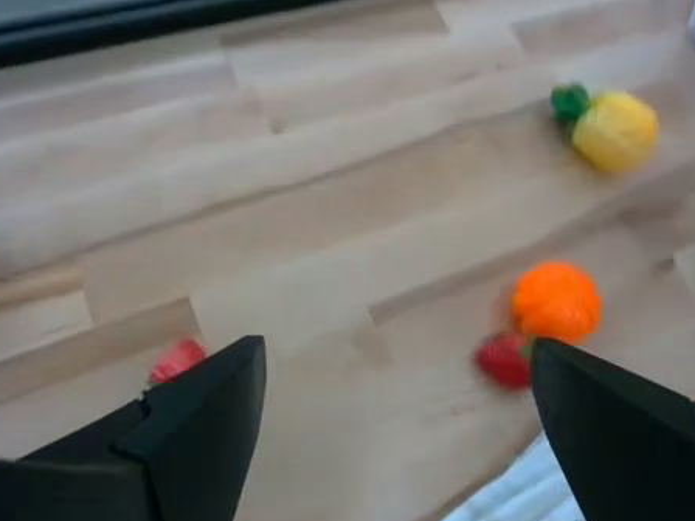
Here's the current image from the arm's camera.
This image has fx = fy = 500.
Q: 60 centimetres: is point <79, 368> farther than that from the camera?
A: no
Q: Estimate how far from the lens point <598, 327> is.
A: 32.7 centimetres from the camera.
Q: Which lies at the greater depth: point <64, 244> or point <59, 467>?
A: Point <64, 244> is the more distant one.
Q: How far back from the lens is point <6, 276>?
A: Roughly 28.3 centimetres from the viewpoint.
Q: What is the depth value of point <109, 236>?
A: 29.9 centimetres from the camera.
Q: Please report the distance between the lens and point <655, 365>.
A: Maybe 32.4 centimetres.
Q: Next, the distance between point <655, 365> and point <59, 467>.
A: Roughly 36.5 centimetres in a straight line.
